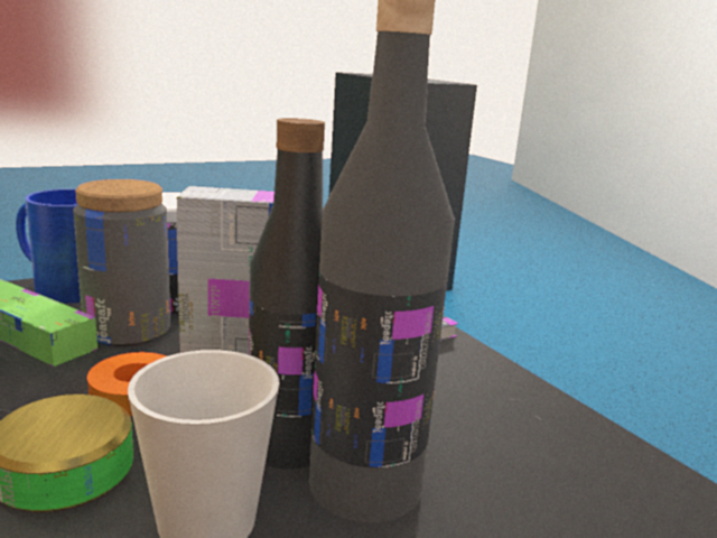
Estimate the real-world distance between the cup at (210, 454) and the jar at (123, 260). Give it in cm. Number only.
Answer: 28.5
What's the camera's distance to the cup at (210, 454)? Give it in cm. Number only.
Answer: 32.3
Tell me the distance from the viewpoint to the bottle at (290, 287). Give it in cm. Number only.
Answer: 39.0
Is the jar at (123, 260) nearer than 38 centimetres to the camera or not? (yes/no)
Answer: No
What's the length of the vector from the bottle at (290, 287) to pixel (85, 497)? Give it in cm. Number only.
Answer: 17.7
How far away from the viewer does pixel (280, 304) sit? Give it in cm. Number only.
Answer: 39.4
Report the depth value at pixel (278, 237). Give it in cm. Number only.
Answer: 39.0
